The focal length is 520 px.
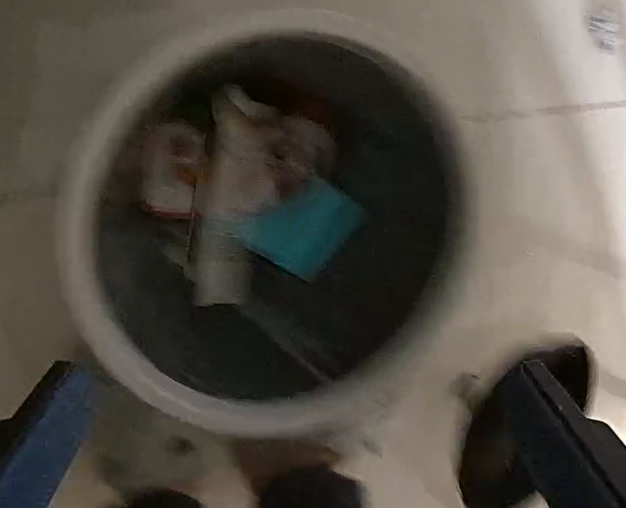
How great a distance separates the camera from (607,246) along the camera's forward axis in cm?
78.8

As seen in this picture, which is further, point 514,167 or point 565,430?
point 514,167

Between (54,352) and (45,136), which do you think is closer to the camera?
(45,136)

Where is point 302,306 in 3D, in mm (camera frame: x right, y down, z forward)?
(-8, 42, 412)

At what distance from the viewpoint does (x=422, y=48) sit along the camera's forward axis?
0.555 m

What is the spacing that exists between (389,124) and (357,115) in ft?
0.112

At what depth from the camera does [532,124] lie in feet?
2.113

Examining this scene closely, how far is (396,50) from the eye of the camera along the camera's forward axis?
0.886 ft

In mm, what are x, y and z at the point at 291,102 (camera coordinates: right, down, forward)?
(-17, -120, 396)

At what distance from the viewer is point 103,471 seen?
50.7 centimetres

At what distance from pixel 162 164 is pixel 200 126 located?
0.043m

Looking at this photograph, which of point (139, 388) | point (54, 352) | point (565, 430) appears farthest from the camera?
point (54, 352)

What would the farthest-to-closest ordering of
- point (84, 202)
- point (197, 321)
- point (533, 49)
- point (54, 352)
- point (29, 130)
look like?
point (533, 49) → point (54, 352) → point (29, 130) → point (197, 321) → point (84, 202)

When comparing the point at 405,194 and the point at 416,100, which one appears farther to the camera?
the point at 405,194

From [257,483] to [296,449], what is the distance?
0.232 ft

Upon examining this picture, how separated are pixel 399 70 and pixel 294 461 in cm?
47.7

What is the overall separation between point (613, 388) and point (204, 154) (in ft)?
3.283

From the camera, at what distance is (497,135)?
0.630m

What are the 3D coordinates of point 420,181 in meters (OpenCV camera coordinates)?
(0.074, -0.049, 0.346)

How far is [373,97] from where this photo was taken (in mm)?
324

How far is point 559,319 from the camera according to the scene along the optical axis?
796 millimetres

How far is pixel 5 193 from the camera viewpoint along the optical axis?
0.453 metres

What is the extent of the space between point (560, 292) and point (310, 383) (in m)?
0.589
